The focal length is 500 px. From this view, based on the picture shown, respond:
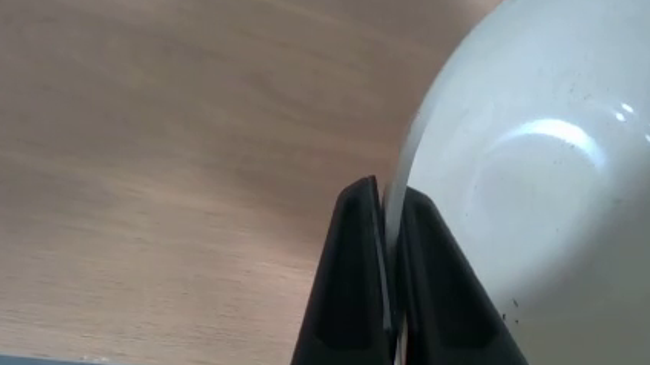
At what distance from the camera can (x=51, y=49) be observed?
0.169 meters

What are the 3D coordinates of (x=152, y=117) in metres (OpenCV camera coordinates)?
(-0.058, -0.022, 0.174)

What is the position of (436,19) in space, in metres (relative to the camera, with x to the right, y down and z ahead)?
(0.050, -0.072, 0.227)

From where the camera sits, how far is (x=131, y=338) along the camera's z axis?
0.155 meters

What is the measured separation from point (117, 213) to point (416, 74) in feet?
0.429

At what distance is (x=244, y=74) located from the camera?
19.0 cm

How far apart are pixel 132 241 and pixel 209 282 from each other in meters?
0.028

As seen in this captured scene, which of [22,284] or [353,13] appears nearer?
[22,284]

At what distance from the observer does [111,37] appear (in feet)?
0.579

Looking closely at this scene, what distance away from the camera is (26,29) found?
6.61 inches

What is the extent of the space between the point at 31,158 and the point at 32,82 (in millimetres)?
25

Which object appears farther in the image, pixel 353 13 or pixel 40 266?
pixel 353 13

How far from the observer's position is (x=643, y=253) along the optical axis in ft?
0.601

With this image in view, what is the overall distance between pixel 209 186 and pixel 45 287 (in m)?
0.058

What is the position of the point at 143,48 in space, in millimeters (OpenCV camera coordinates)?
(-62, -46, 179)

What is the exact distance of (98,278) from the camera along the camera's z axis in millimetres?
156

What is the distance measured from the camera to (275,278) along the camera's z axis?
17.5cm

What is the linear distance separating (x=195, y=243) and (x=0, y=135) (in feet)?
0.216

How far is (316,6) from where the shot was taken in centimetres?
20.8
